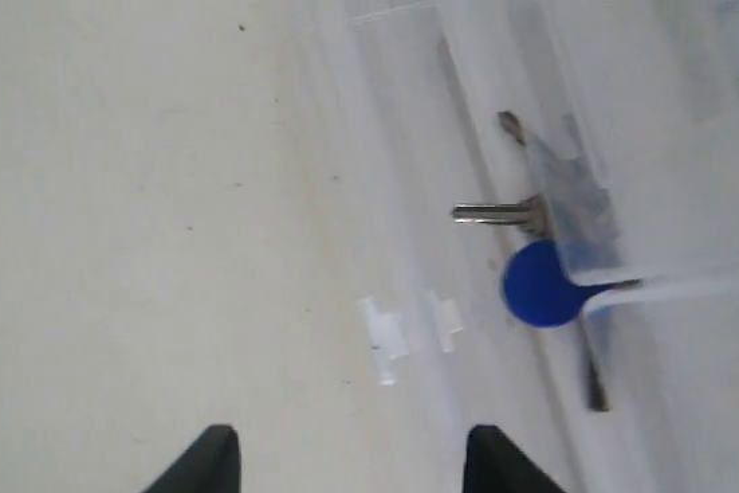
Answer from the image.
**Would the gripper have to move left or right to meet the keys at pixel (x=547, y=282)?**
Right, I think.

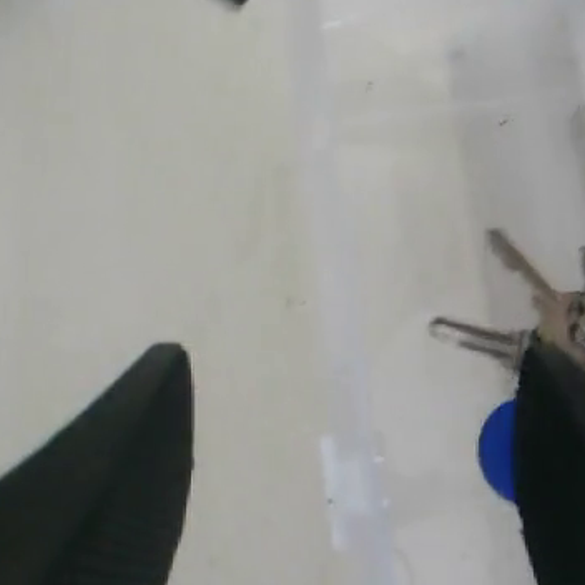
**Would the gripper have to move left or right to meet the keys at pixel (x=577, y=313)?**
Right, I think.

